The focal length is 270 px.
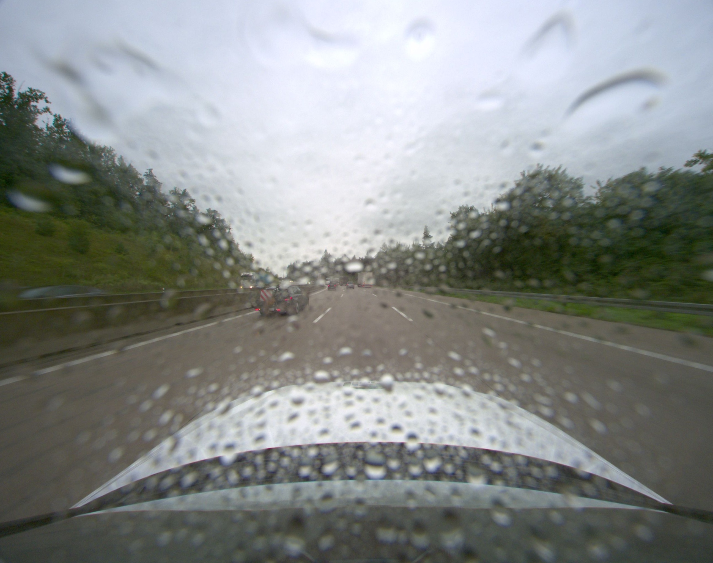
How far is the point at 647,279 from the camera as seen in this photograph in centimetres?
1298

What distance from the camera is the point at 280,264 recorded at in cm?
1065

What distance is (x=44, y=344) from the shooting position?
19.2ft

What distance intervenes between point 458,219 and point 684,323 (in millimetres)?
28432

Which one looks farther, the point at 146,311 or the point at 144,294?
the point at 144,294

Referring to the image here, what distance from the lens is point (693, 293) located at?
10788mm

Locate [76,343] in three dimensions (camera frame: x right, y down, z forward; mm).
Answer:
(-6894, 1507, 6448)

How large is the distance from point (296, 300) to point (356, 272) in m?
57.1

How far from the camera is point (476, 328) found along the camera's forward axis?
328 inches

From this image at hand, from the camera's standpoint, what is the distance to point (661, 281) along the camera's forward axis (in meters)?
12.0

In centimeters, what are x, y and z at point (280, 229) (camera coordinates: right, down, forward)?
(-321, -196, 1053)

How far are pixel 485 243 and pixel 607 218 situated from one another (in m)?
10.7

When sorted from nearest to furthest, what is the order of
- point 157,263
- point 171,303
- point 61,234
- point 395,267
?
point 171,303 < point 61,234 < point 157,263 < point 395,267

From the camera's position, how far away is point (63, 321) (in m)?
6.30

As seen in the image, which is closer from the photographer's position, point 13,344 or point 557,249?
point 13,344

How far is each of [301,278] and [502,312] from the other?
9.11m

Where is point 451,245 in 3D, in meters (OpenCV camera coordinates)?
(11.69, -4.48, 34.63)

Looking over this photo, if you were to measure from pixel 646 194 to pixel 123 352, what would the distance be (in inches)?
944

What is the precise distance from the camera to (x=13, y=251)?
27282mm

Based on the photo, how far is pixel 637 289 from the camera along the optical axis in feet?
43.2

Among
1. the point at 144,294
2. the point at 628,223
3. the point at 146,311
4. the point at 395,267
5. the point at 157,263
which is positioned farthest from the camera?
the point at 395,267

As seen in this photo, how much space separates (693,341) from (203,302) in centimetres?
1385

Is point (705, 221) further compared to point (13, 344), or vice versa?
point (705, 221)
